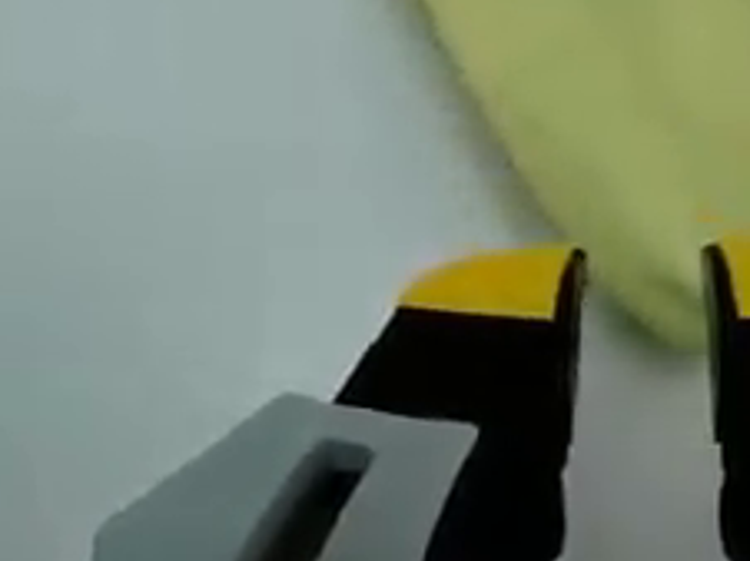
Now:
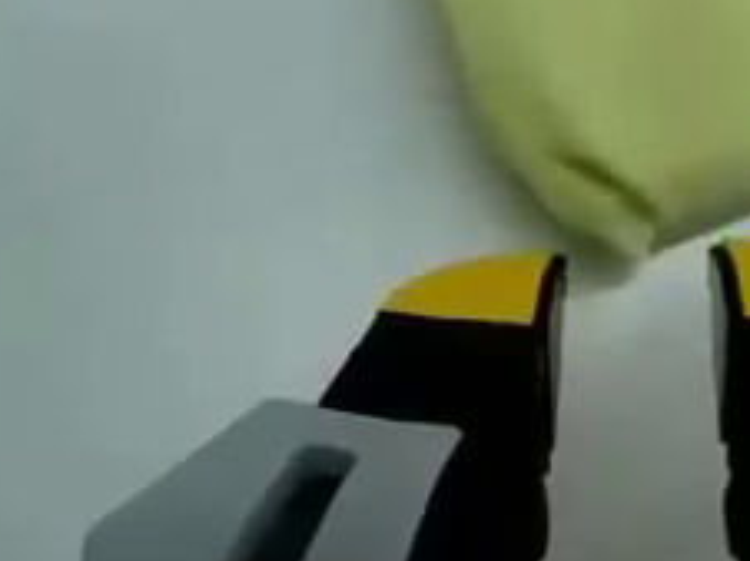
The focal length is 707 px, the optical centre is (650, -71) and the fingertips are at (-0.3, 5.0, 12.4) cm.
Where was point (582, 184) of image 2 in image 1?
[669, 303]
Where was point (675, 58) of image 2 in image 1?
[723, 171]
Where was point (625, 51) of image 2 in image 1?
[681, 176]
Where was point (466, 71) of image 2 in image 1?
[551, 224]
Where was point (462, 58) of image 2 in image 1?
[551, 216]
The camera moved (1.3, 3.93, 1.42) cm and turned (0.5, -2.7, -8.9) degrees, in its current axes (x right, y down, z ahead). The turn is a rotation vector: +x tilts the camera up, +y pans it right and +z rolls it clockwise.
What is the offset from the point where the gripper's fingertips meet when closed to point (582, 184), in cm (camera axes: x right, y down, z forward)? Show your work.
Same point in image 1: (669, 303)
Lens distortion: too large to triangulate
Depth ≈ 13.6 cm
Right of the camera ≈ -1.4 cm
Down from the camera ≈ 5.2 cm
Offset = (right, down, depth) - fingertips = (-1.4, 5.2, 13.6) - (-0.3, 5.0, 12.4) = (-1.1, 0.2, 1.2) cm
Is that point where the fingertips would close? maybe
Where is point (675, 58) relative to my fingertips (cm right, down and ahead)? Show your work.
Same point in image 1: (723, 171)
Lens distortion: too large to triangulate
Depth ≈ 16.7 cm
Right of the camera = (x - centre x) · depth / focal length = (675 - 650) · 16.7 / 707 = 0.6 cm
Down from the camera = (y - centre y) · depth / focal length = (58 - (-71)) · 16.7 / 707 = 3.0 cm
Offset = (right, down, depth) - fingertips = (0.6, 3.0, 16.7) - (-0.3, 5.0, 12.4) = (0.9, -2.0, 4.3) cm
Is that point where the fingertips would close? no
